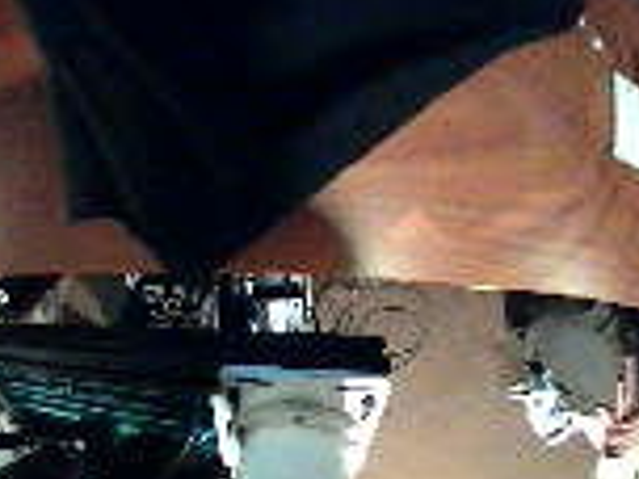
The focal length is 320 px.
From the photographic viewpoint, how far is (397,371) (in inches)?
46.59

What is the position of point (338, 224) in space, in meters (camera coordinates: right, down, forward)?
(0.007, -0.005, 0.127)

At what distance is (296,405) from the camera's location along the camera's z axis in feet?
0.75

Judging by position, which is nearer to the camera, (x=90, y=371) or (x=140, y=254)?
(x=140, y=254)

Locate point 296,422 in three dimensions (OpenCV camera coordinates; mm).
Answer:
(-9, 138, 225)

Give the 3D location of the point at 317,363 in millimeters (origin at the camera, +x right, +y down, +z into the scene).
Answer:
(2, 90, 231)

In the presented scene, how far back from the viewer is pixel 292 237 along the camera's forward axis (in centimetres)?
12.8

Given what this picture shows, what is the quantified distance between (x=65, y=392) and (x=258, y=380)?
234 millimetres

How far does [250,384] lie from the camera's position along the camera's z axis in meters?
0.23

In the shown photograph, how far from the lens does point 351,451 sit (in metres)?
0.24

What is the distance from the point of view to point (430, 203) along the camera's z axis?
0.412ft

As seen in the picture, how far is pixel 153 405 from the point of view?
9.64 inches

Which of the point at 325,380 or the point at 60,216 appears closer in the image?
the point at 60,216

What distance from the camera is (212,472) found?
295mm

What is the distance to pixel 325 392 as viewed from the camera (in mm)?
229

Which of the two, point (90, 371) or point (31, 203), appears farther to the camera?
point (90, 371)

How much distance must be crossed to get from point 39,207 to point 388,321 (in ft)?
3.54

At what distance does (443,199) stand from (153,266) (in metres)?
0.12

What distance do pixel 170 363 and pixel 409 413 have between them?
1.34 meters

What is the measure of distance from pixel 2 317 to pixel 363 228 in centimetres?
41.1
